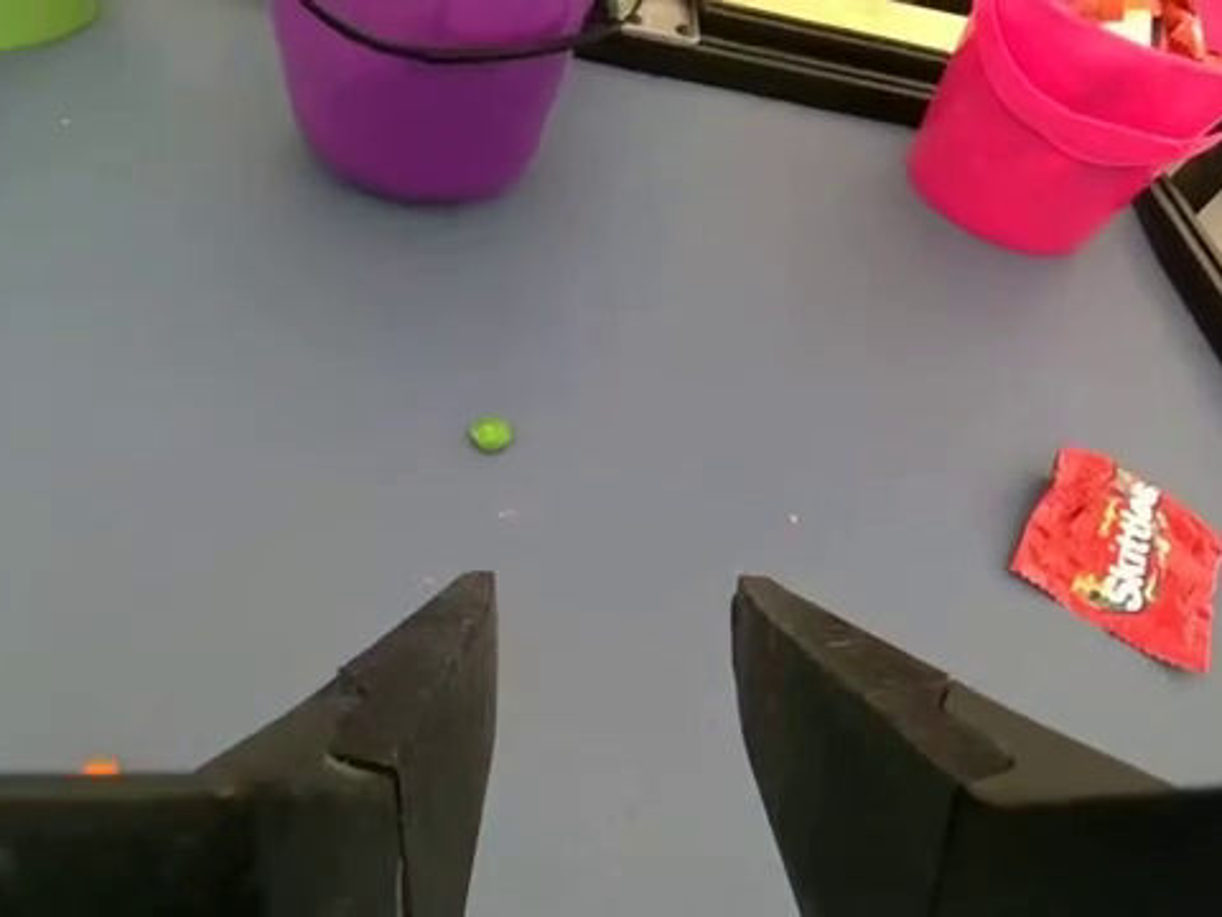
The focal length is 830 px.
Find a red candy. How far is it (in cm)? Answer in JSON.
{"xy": [1118, 551], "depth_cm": 32.1}
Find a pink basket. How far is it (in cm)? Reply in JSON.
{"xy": [1034, 156], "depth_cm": 40.5}
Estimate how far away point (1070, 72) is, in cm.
37.0
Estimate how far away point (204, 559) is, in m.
0.261
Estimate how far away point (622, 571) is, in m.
0.286
